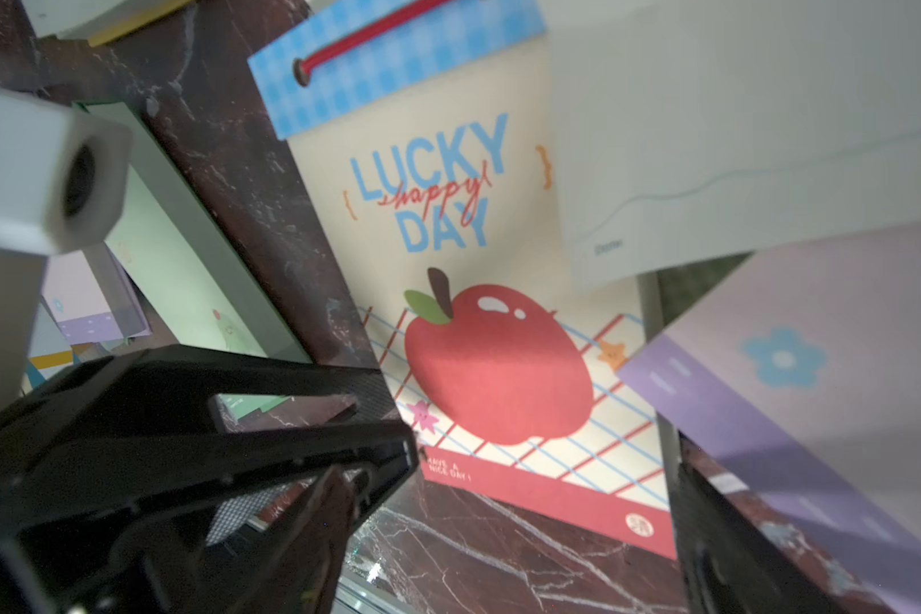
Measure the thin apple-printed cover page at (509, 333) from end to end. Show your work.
Actual size ≈ 12.4 cm
Edge pixels: (415, 85), (582, 525)
Apparent size = √((582 - 415)² + (525 - 85)²) = 471 px
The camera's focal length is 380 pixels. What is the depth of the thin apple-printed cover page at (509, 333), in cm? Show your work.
Distance from the camera = focal length · actual size / apparent size = 380 · 12.4 / 471 = 10.0 cm
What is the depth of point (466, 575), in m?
0.204
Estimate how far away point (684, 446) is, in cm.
10.9
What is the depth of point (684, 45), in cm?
6.0
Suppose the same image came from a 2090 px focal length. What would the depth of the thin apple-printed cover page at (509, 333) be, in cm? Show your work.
Distance from the camera = focal length · actual size / apparent size = 2090 · 12.4 / 471 = 55.0 cm
